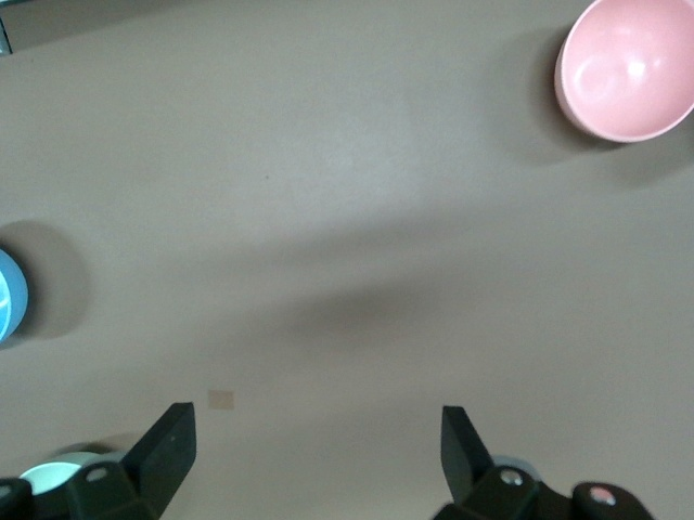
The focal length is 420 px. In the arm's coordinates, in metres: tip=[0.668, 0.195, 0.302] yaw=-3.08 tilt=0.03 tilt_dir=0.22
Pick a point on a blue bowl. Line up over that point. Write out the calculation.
Blue bowl: at (13, 282)
Going straight down, the gripper lands at: (344, 282)
Error right in the picture ≈ -0.353 m
Error up in the picture ≈ 0.007 m
Picture right, in the arm's axes = (cos(yaw), sin(yaw)) = (cos(-3.08), sin(-3.08)) = (-0.998, -0.062)
Picture up, in the arm's axes = (-sin(yaw), cos(yaw)) = (0.062, -0.998)
Move = error right × picture right + error up × picture up = -0.353 × (-0.998, -0.062) + 0.007 × (0.062, -0.998) = (0.353, 0.015) m
New position = tip + move = (0.668, 0.195) + (0.353, 0.015) = (1.021, 0.210) m
Length of the move = √(0.353² + 0.015²) = 0.353 m
Lined up already (within 0.02 m)? 0.353 ≥ 0.02, so no
